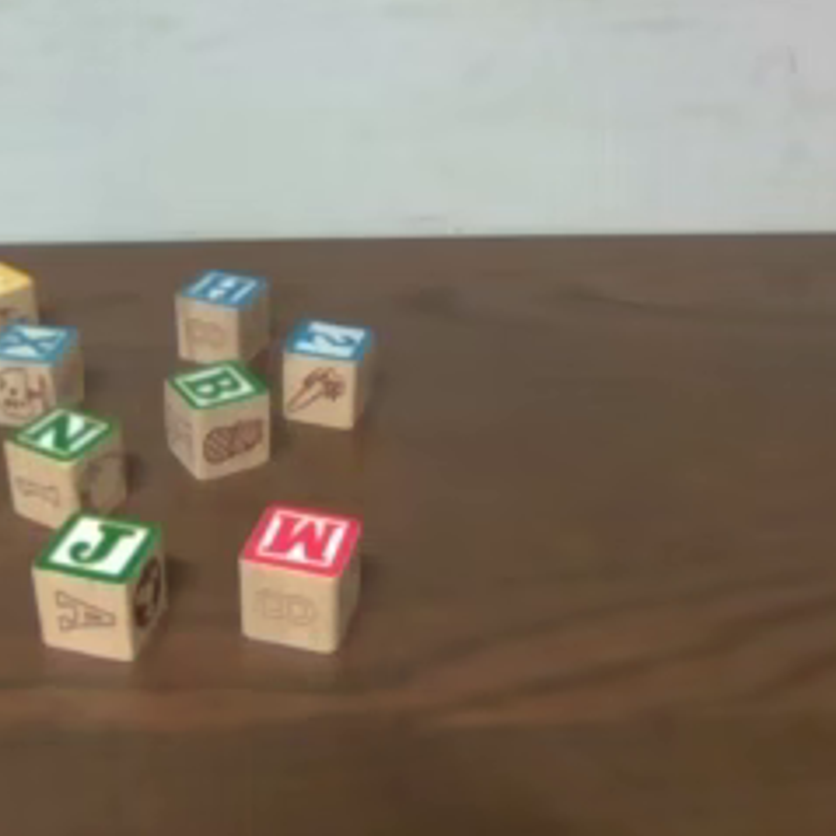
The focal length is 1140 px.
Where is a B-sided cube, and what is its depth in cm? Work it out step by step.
Position in the image: (103, 568)
Opposite edges: (32, 575), (167, 597)
Apparent span = sqrt((167 - 32)^2 + (597 - 575)^2) = 137 px
True span: about 4.1 cm
Distance = focal length * true span / apparent span = 1140 * 4.1 / 137 = 34.1 cm
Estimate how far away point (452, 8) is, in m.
0.559
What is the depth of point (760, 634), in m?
0.349
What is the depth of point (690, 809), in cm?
29.3
